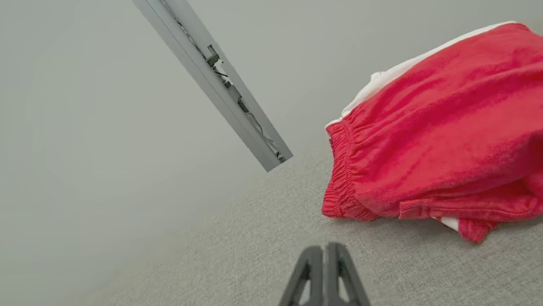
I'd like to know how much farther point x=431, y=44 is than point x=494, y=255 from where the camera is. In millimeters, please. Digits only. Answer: 536
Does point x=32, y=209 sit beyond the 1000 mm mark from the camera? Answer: No.
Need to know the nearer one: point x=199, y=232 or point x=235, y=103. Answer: point x=199, y=232
